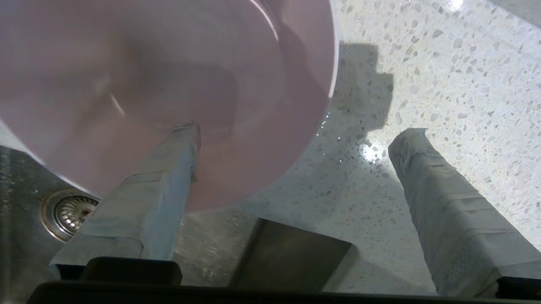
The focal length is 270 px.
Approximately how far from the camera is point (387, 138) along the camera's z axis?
16.3 centimetres

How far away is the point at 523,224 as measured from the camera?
0.185 metres

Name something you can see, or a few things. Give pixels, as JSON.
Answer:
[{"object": "pink bowl", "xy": [147, 84]}]

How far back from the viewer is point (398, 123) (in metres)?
0.158
